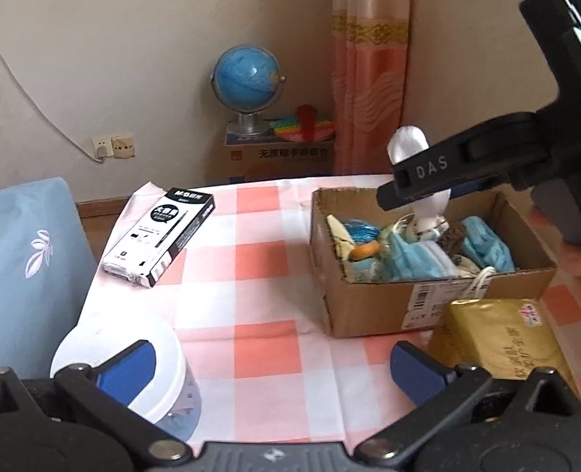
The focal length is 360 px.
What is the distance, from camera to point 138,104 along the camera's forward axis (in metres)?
1.151

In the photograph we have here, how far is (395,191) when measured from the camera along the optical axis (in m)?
0.197

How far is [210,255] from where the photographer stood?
0.395m

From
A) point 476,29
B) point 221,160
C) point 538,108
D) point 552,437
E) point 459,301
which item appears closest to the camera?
point 552,437

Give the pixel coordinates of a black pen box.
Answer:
(162, 236)

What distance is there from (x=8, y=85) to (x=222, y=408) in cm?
143.3

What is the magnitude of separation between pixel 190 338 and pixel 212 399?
0.067m

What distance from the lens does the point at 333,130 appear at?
43.39 inches

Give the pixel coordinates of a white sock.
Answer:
(411, 149)

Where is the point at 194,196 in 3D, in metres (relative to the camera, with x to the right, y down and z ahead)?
(-0.124, -0.052, 0.453)

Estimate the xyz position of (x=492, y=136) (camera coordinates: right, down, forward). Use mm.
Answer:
(85, -43, 131)

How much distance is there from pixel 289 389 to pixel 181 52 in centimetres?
115.0

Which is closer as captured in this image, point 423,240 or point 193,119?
point 423,240

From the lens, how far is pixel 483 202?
38.5 centimetres

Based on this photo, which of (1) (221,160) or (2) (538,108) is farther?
(1) (221,160)

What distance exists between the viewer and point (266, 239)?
0.413 meters

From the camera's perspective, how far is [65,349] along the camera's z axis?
21.0 centimetres

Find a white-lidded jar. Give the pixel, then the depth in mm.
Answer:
(94,345), 216 mm

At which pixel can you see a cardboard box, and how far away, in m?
(374, 316), 0.284 m

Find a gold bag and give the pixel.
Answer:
[500, 340]

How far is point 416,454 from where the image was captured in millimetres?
59

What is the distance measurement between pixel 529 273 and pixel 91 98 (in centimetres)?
135.5
